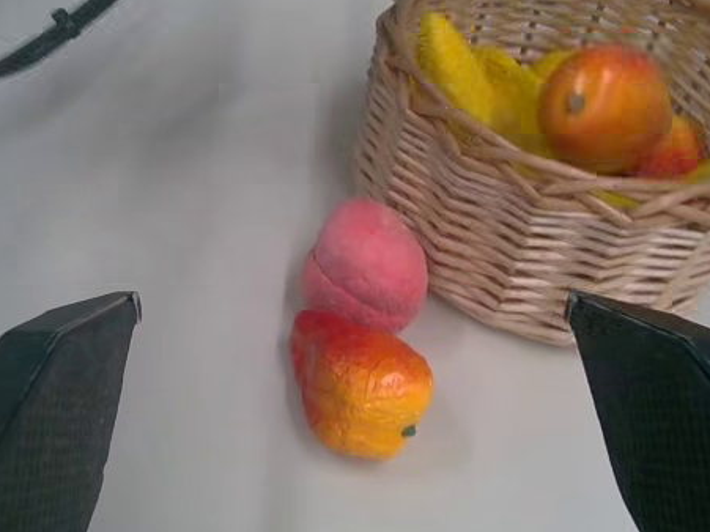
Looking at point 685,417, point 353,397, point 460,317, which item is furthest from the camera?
point 460,317

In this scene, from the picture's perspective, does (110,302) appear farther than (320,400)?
No

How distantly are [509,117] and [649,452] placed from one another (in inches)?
10.57

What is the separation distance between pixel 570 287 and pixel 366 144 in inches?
4.83

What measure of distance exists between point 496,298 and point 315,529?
13.2 cm

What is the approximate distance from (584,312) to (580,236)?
6.64 inches

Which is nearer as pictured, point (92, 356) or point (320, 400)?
point (92, 356)

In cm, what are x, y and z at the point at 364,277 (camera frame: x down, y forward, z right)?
(0.5, 26.8, 0.4)

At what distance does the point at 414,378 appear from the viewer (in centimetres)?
23.9

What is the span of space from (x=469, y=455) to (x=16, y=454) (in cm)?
23.3

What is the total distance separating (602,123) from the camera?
0.941 feet

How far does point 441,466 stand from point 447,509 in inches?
0.68

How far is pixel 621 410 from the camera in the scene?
0.088m

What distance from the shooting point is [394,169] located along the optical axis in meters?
0.293

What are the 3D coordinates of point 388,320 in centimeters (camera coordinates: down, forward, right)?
(2.4, 27.6, 1.4)

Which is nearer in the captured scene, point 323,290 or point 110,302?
point 110,302

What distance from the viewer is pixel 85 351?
0.077 meters

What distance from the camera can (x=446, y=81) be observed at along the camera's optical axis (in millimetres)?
318

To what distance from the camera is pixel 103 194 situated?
33.7 centimetres

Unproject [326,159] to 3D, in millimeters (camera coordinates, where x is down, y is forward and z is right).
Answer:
(-64, 377, -17)

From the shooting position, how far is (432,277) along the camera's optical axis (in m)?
0.309

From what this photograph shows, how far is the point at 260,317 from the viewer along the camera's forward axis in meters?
0.300

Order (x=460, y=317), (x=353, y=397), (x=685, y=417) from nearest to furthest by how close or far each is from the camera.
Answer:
(x=685, y=417) → (x=353, y=397) → (x=460, y=317)
